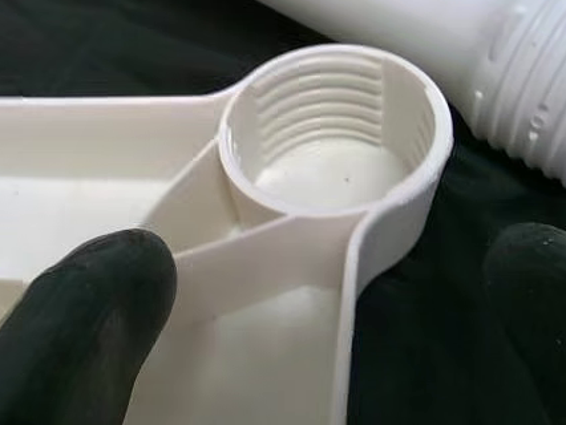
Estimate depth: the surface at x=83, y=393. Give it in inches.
about 2.5 in
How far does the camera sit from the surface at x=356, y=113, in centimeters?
about 14.9 cm
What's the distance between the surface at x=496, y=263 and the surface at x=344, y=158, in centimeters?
about 6.5 cm
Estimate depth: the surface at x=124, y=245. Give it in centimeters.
about 8.5 cm
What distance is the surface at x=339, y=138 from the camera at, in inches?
about 6.1 in
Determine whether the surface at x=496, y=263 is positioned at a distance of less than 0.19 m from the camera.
yep
